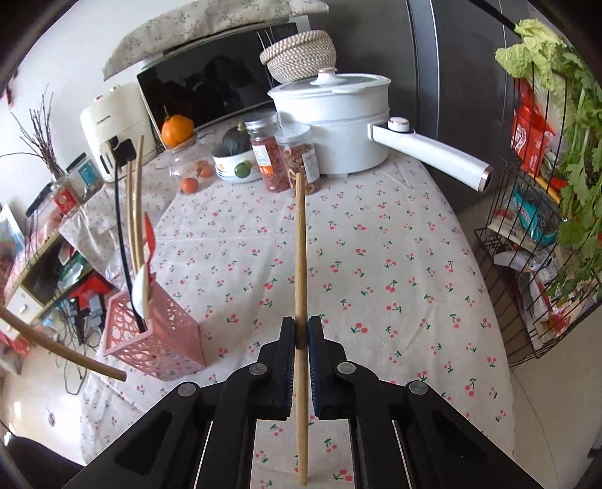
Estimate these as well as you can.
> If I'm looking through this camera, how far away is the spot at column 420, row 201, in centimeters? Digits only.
34
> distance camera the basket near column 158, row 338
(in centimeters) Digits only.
17
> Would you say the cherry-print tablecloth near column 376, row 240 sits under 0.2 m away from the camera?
no
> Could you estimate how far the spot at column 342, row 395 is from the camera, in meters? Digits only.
0.07
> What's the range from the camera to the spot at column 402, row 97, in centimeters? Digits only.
45
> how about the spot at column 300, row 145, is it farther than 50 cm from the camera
no
